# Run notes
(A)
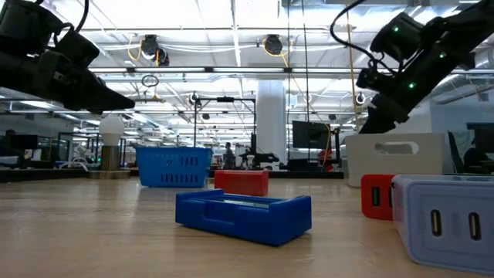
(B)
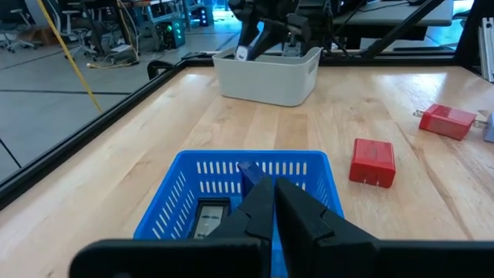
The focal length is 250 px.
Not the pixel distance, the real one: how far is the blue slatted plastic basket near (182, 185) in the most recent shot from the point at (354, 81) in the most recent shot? Approximately 1.6 feet.
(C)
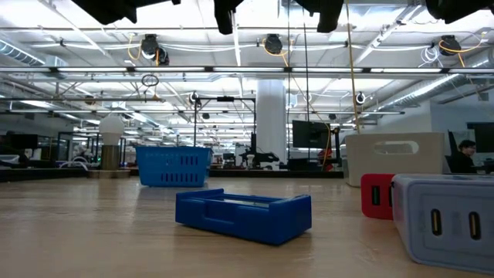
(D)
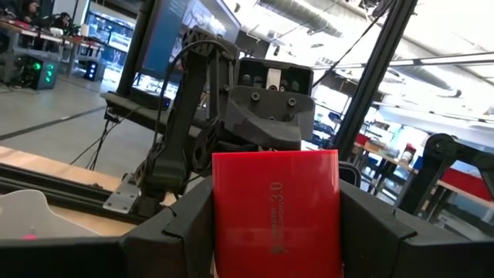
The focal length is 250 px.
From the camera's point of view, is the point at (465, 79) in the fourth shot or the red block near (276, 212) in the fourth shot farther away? The point at (465, 79) in the fourth shot.
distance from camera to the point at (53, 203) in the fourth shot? Approximately 1.5 feet.
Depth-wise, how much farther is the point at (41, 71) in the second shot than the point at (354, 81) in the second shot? Approximately 10.5 feet.
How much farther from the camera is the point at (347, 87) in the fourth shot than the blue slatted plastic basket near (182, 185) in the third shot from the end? 14.4 feet.
